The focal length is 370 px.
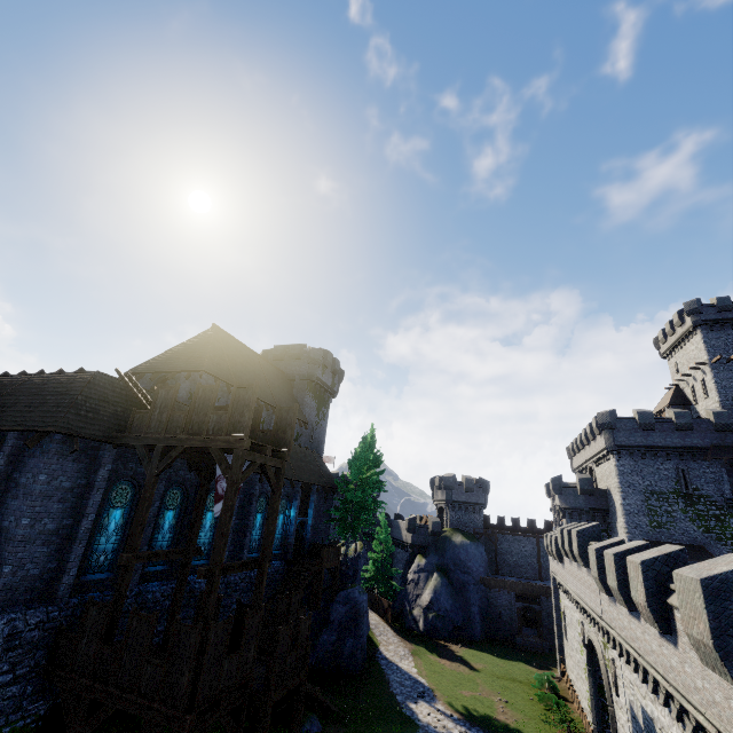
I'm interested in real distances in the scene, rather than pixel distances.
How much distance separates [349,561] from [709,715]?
30827 millimetres

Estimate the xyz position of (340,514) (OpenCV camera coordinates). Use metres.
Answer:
(-2.25, 12.98, 32.06)

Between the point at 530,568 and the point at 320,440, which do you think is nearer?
the point at 320,440

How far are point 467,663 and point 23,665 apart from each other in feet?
111

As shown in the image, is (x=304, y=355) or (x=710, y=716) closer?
(x=710, y=716)

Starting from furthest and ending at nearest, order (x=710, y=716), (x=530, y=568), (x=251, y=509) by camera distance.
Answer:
(x=530, y=568) → (x=251, y=509) → (x=710, y=716)

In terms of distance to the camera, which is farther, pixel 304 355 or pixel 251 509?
pixel 304 355

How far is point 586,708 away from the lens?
944 inches

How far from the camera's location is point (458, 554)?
45.1m

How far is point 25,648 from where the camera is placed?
12.2 m

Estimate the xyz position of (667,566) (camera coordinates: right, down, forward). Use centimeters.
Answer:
(882, 587, 1076)

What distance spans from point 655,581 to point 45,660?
2013 cm

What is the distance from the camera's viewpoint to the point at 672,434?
116 ft

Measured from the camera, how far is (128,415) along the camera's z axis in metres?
17.3

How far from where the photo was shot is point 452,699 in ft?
87.0

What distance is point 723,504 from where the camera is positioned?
32.7 meters

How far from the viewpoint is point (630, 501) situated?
114ft

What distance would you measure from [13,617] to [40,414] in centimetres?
707

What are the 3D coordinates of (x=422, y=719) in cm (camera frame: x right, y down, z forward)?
(356, 2266, 2350)

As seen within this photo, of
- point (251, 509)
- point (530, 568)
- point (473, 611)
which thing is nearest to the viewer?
point (251, 509)

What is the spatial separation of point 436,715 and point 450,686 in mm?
5012

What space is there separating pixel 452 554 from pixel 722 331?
135 feet

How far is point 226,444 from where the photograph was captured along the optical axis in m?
13.7
